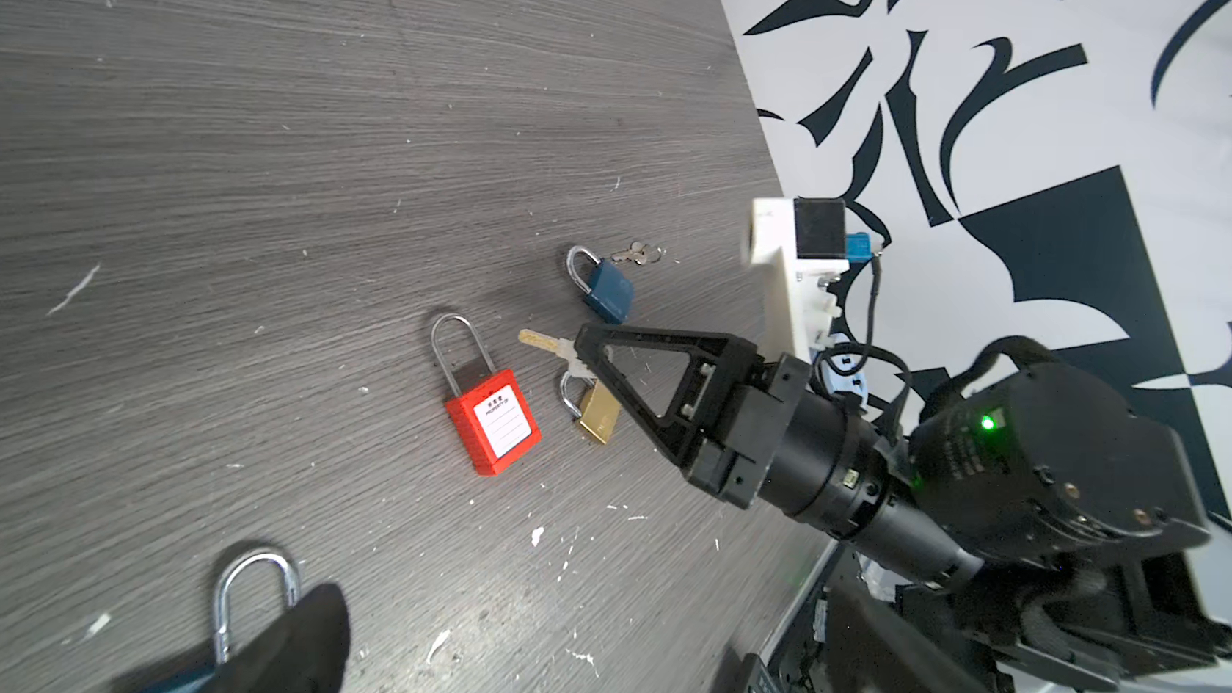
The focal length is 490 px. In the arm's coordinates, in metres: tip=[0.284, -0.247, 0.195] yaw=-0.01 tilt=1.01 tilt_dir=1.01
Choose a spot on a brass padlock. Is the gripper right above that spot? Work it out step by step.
Brass padlock: at (594, 412)
Going straight down, the gripper lands at: (320, 564)
Gap right in the image ≈ 0.160 m
Gap up in the image ≈ 0.084 m
Image right, in the arm's axes = (cos(yaw), sin(yaw)) = (cos(-0.01), sin(-0.01)) = (1.000, -0.010)
Image up, in the arm's axes = (-sin(yaw), cos(yaw)) = (0.010, 1.000)
Move = gap right × image right + gap up × image up = 0.160 × (1.000, -0.010) + 0.084 × (0.010, 1.000) = (0.161, 0.082) m
Target = tip + move = (0.284, -0.247) + (0.161, 0.082) = (0.445, -0.165) m
Distance to move = √(0.161² + 0.082²) = 0.181 m
Lined up (within 0.02 m)? 0.181 ≥ 0.02, so no
